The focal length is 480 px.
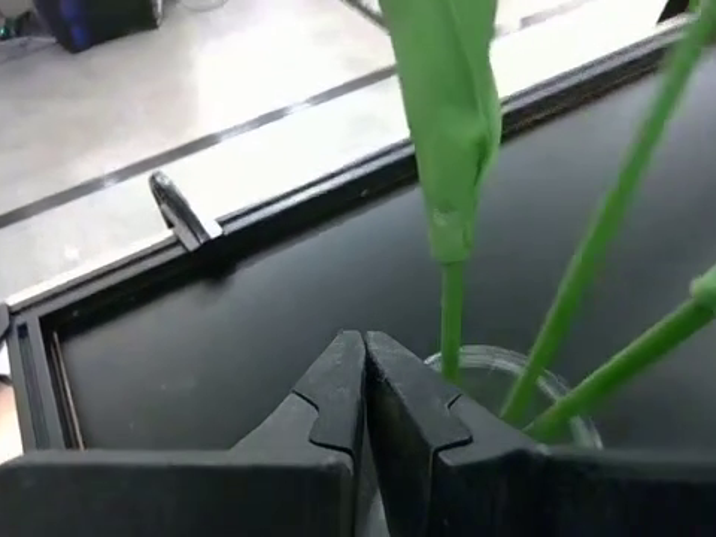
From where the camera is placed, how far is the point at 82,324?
0.978 ft

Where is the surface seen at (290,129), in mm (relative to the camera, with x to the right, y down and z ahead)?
(-258, -523, 1802)

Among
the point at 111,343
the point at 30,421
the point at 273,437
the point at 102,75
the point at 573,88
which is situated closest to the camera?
the point at 273,437

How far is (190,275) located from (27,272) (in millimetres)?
1414

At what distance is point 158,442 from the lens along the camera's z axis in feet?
0.821

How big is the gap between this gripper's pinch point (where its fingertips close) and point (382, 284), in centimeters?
20.4

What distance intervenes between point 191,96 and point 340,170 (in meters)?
1.877

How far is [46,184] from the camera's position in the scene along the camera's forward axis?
1.664 m

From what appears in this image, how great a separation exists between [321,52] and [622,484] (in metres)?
2.339

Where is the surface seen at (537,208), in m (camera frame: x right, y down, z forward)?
(0.126, -0.043, 0.351)

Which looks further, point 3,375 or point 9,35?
point 9,35

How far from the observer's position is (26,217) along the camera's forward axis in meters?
1.563

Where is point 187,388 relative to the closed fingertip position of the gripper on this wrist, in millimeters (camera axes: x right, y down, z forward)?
(-100, 49, 160)

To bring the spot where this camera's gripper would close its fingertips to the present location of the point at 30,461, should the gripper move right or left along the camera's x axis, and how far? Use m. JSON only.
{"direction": "left", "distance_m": 0.025}

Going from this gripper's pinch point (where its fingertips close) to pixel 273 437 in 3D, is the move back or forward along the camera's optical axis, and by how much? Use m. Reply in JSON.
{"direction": "back", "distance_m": 0.050}

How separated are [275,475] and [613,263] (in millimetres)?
331

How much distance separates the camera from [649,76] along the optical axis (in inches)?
17.76

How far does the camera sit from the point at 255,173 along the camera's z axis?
65.15 inches

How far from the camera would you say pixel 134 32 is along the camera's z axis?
2374 mm

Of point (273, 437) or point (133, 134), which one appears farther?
point (133, 134)

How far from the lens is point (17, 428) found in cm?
24.8

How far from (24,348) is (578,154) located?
0.410 metres

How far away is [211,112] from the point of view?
74.69 inches

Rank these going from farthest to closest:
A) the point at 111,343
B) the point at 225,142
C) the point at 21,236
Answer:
the point at 225,142, the point at 21,236, the point at 111,343

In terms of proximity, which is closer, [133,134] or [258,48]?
[133,134]

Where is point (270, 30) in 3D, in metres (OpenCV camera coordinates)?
(-0.425, -1.150, 2.308)

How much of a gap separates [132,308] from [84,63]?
243.4 centimetres
